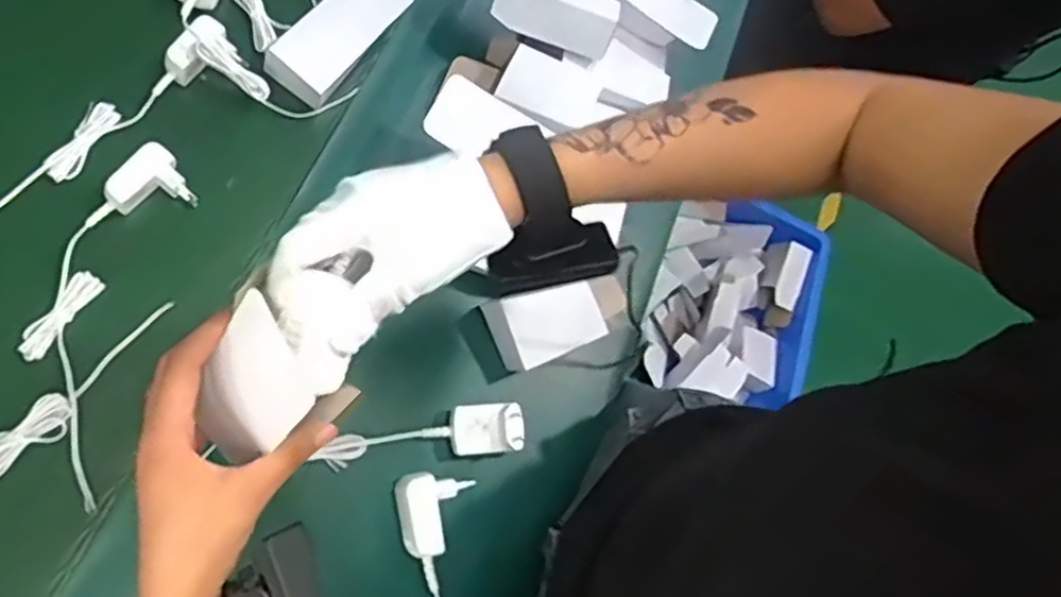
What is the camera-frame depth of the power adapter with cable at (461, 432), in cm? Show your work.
Opposite edges: (314, 454), (523, 430)
Real size across the line of sight ≈ 17.4 cm
Size in the image = sqrt((523 - 314)^2 + (454 - 430)^2) = 210 px
Focal length ≈ 740 px
Distance = focal length * real size / size in the image = 740 * 17.4 / 210 = 61.3 cm
